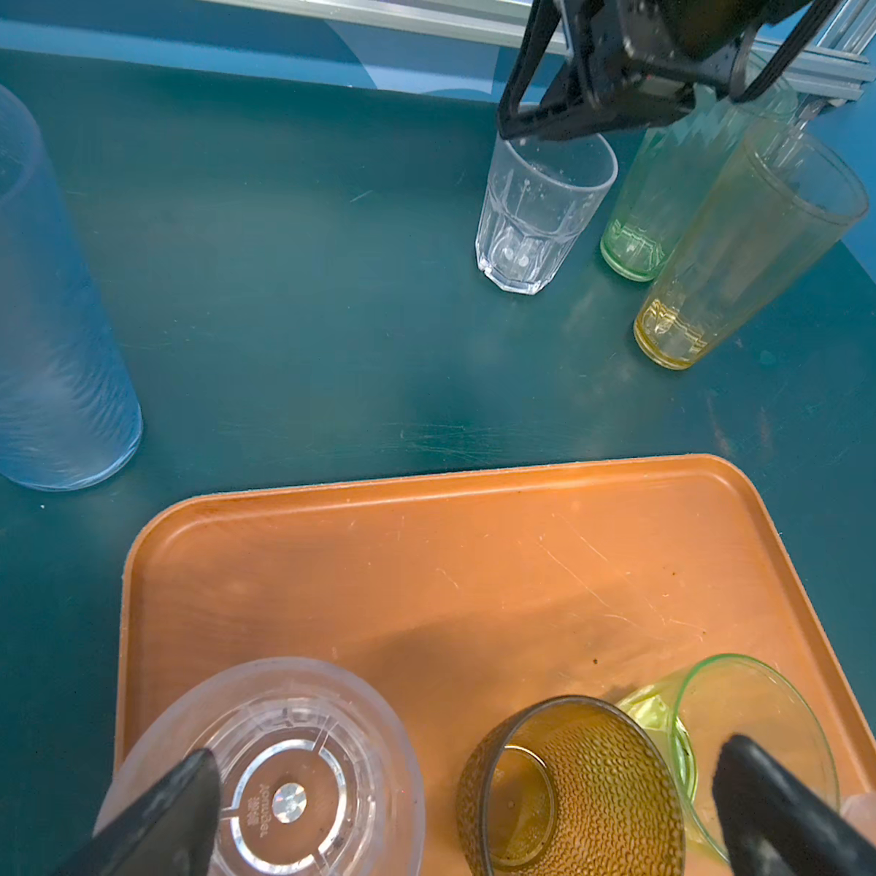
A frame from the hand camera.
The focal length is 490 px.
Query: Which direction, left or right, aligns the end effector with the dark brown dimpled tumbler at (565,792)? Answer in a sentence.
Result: Measured against the claw, the dark brown dimpled tumbler at (565,792) lies right.
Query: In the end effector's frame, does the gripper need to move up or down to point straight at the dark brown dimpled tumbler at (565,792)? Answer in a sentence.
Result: To aim directly at the dark brown dimpled tumbler at (565,792), the end effector must shift, in its own frame, down.
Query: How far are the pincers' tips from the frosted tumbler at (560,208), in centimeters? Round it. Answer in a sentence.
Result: Measured at the fingertips, my distance to the frosted tumbler at (560,208) is 32cm.
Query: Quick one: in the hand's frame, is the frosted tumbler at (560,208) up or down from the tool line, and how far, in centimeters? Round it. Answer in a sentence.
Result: The up/down offset of the frosted tumbler at (560,208) from the tool axis, in gripper coordinates, is 9cm up.
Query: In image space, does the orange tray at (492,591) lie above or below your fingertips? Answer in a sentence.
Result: The orange tray at (492,591) appears above the fingertips in the 2D image.
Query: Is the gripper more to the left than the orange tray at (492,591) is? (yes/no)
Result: yes
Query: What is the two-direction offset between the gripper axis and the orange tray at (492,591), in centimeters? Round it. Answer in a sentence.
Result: To center the orange tray at (492,591) on the tool axis, the gripper moves 2cm right and 8cm down.
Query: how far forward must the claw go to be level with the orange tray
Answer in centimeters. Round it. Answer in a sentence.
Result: The along-axis distance from the fingertips to the orange tray works out to 15cm.
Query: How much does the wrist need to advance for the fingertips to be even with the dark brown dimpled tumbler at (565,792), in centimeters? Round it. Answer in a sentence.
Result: The forward offset of the dark brown dimpled tumbler at (565,792) from the gripper's fingertips along the tool axis is 8cm.
